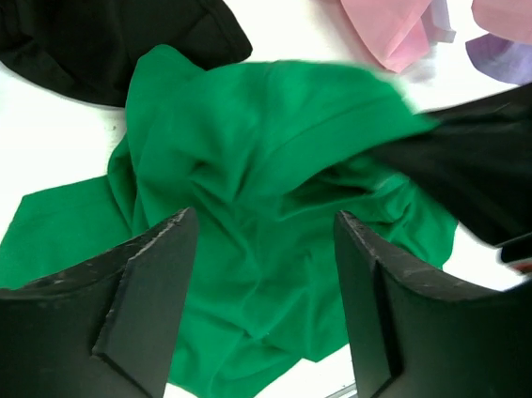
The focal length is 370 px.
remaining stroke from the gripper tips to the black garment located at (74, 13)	7 inches.
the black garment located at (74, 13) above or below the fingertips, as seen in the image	Above.
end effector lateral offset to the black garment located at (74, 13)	Left by 6 inches.
